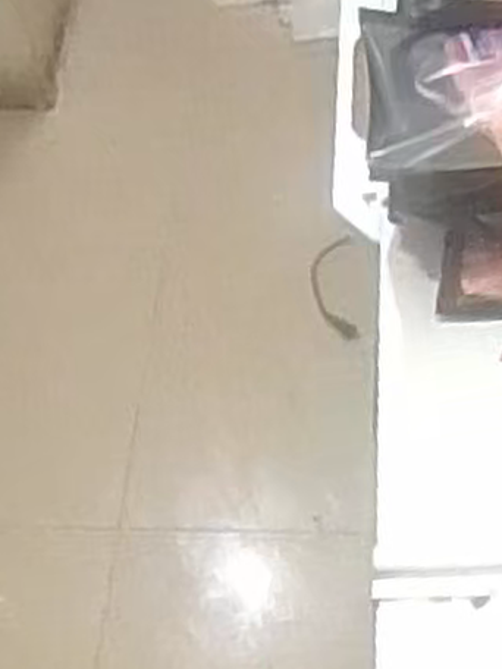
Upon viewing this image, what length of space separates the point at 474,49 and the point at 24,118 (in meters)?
1.81

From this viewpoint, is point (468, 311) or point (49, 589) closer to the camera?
point (468, 311)

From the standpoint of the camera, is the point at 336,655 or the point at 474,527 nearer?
the point at 474,527

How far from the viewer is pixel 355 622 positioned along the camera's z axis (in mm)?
1656

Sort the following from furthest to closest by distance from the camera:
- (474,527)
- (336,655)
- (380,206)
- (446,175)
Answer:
(336,655)
(380,206)
(446,175)
(474,527)

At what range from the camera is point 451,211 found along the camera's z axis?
70.9 cm

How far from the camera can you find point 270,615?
1690 mm

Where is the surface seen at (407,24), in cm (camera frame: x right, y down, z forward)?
(10.6, -21.0, 79.4)

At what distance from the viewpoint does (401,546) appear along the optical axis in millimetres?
621

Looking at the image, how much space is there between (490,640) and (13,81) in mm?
2072

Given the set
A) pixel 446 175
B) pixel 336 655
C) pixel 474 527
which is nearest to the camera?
pixel 474 527

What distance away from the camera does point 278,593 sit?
1.71 meters

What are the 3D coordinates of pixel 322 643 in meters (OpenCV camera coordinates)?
(0.101, 0.441, 1.645)

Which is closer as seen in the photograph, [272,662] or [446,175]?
[446,175]

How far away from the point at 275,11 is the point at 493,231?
6.710 ft

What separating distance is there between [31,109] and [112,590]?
1.15 meters

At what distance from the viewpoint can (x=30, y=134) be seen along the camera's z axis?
2446mm

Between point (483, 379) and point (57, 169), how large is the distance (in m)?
1.83

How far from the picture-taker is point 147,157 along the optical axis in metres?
2.45

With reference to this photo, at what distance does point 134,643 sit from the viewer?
1677 mm

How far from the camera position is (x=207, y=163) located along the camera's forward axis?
7.990 feet

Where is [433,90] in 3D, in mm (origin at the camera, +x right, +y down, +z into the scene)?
(119, -159, 759)

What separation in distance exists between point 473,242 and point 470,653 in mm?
257
